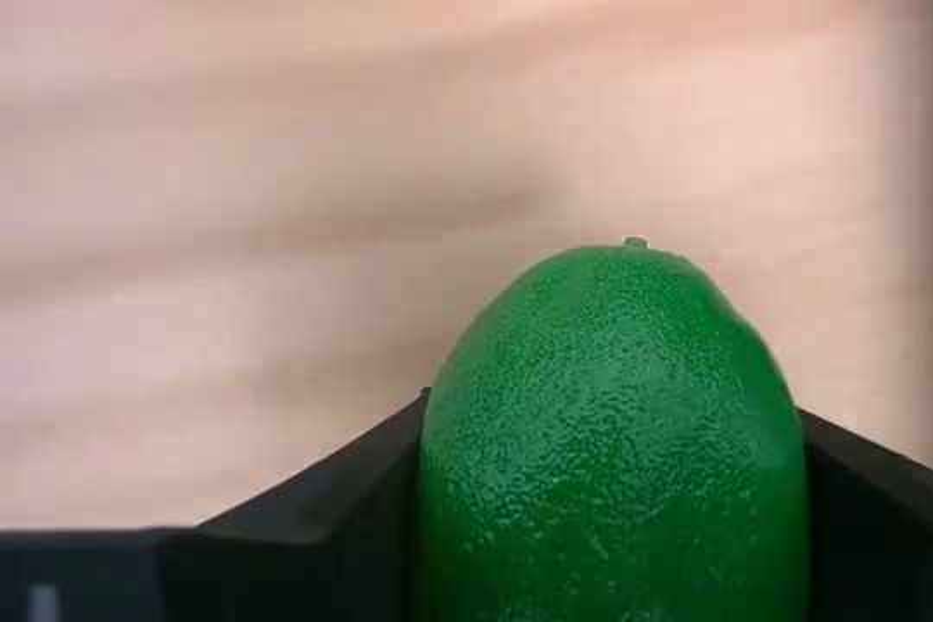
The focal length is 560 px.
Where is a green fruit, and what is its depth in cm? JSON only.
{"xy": [612, 508], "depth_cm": 6.8}
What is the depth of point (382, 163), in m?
0.114
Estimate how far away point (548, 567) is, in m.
0.067
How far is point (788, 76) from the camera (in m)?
0.119
